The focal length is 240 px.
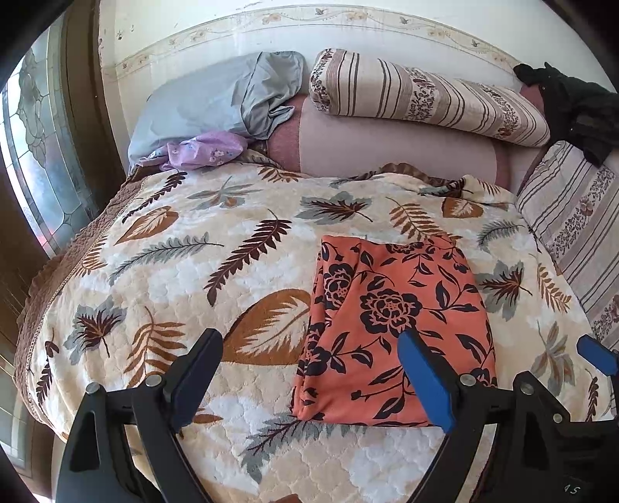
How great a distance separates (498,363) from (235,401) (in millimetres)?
343

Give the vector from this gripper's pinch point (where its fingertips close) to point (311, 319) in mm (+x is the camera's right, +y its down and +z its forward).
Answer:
(3, 25, 128)

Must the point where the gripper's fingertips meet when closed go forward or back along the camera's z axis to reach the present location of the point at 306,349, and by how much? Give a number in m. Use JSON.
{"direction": "forward", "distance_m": 0.097}

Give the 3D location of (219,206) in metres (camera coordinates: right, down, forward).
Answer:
(-0.195, -0.130, 0.480)

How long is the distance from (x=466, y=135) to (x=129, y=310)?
0.884m

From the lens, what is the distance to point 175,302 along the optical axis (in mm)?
304

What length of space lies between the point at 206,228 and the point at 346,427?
397 mm

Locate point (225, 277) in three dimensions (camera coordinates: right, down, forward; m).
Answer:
(-0.125, 0.017, 0.344)

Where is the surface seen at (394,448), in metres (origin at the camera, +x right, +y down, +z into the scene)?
(0.086, 0.184, 0.175)

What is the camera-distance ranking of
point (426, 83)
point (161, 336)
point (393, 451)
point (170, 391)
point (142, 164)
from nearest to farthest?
point (170, 391) → point (393, 451) → point (161, 336) → point (426, 83) → point (142, 164)

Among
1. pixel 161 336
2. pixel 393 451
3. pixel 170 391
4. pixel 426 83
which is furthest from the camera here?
pixel 426 83

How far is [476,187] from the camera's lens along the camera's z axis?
1.647ft

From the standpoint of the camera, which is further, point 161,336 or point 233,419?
point 161,336

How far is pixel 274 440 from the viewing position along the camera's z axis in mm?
186

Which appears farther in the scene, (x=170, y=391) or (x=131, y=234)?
(x=131, y=234)

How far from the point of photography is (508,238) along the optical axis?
1.366ft

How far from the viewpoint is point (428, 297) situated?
26.2 centimetres

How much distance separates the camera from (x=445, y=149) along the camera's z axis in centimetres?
52.3

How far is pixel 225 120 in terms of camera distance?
0.538 meters

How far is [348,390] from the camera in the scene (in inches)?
7.51

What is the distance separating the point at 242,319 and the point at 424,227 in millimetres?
379

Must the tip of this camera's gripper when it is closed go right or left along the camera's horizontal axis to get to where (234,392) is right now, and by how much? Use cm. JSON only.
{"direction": "left", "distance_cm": 8.0}

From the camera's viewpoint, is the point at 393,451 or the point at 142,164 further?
the point at 142,164

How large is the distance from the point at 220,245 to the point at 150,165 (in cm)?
47.1

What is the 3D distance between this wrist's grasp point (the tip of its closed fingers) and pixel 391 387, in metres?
0.121

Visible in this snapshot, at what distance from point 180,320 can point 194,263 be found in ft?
0.362

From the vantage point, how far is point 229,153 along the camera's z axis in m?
0.540
